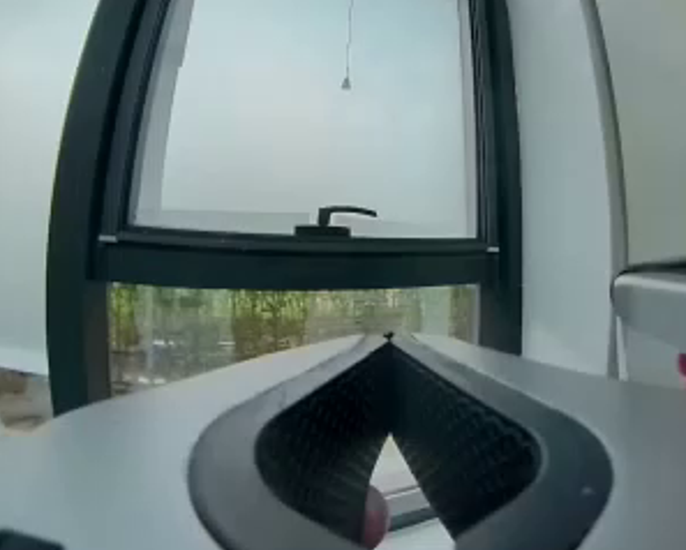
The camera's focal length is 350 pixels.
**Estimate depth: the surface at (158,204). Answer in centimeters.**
~66.9 cm

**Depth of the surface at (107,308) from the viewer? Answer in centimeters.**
~67.4 cm

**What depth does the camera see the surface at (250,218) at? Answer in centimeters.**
~72.2 cm

